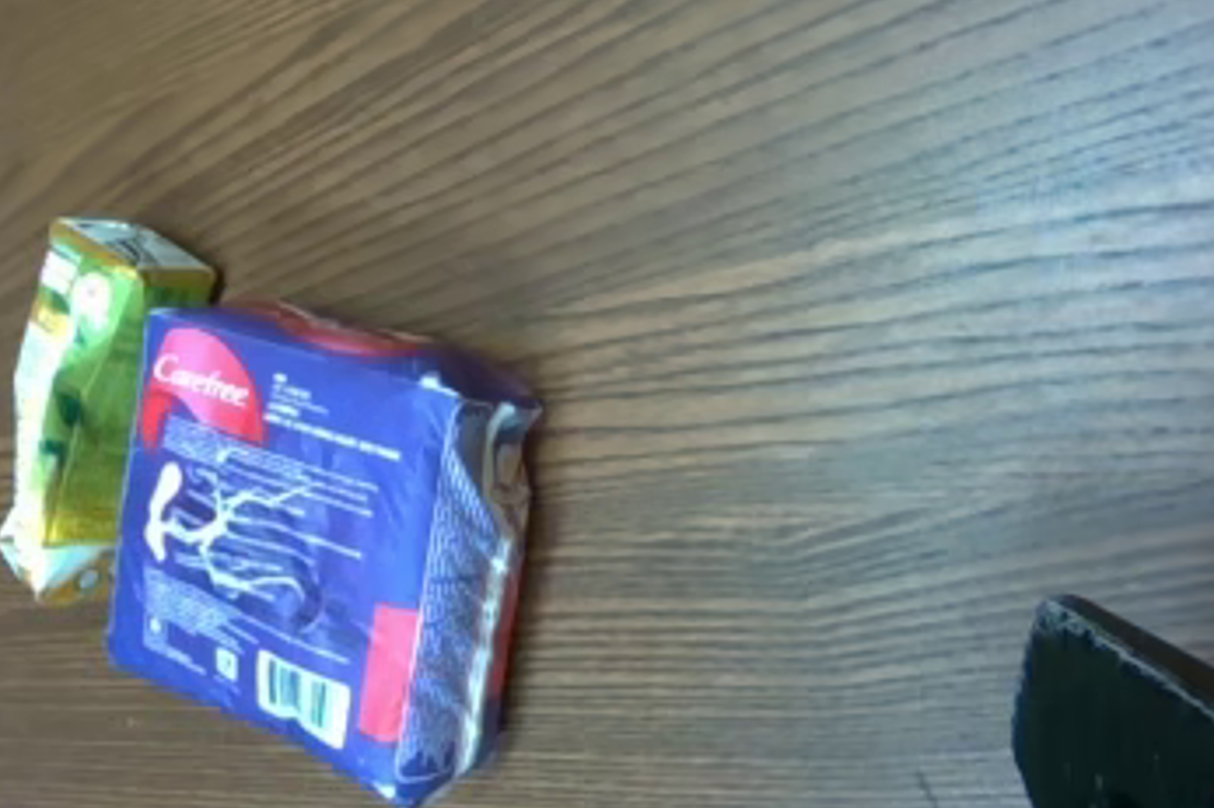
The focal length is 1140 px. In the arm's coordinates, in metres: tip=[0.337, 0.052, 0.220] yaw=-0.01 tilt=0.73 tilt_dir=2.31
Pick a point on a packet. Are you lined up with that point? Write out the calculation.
Packet: at (117, 274)
Going straight down, the gripper lands at: (930, 439)
Error right in the image ≈ -0.262 m
Error up in the image ≈ 0.045 m
Image right, in the arm's axes = (cos(yaw), sin(yaw)) = (cos(-0.01), sin(-0.01)) = (1.000, -0.010)
Image up, in the arm's axes = (-sin(yaw), cos(yaw)) = (0.010, 1.000)
Move = error right × image right + error up × image up = -0.262 × (1.000, -0.010) + 0.045 × (0.010, 1.000) = (-0.262, 0.048) m
Target = tip + move = (0.337, 0.052) + (-0.262, 0.048) = (0.075, 0.100) m
Length of the move = √((-0.262)² + 0.048²) = 0.266 m
Lined up (within 0.02 m)? 0.266 ≥ 0.02, so no
